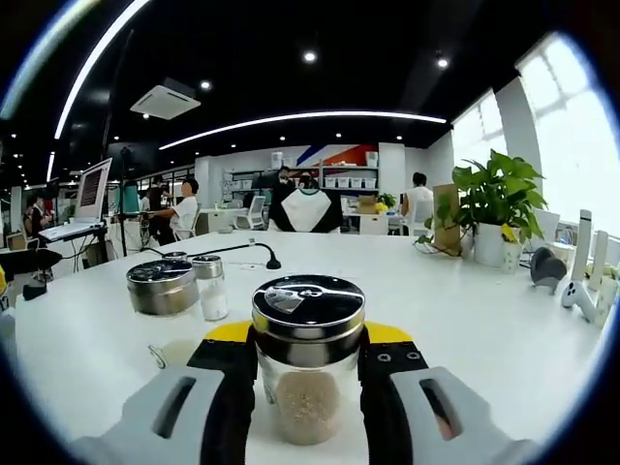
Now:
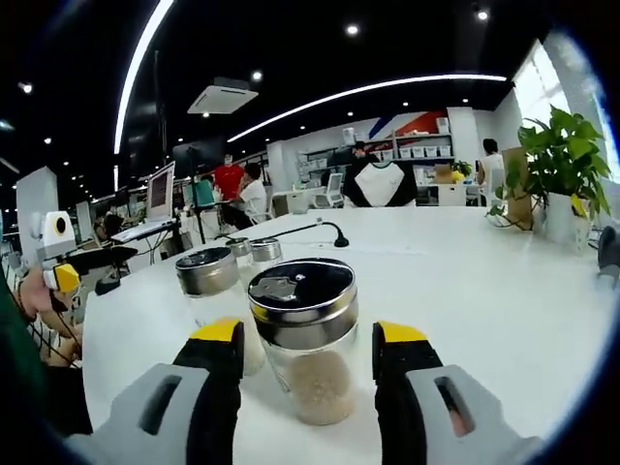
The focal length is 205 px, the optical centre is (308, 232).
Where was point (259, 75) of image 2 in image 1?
[208, 85]
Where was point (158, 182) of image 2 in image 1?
[90, 179]
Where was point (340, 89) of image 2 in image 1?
[282, 112]
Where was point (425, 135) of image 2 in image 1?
[353, 166]
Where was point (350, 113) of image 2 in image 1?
[282, 138]
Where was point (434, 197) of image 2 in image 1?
[354, 226]
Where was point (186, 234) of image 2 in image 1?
[109, 242]
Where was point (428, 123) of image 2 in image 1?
[357, 156]
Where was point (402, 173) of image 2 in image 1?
[329, 201]
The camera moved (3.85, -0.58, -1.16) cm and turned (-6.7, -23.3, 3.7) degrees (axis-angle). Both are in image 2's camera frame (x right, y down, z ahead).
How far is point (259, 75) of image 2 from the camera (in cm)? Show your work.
Match in image 1: (208, 85)
Lens distortion: too large to triangulate
Depth by eye ≈ 219.3 cm
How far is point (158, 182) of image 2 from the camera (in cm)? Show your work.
Match in image 1: (90, 179)
Lens distortion: too large to triangulate
Depth by eye ≈ 74.5 cm
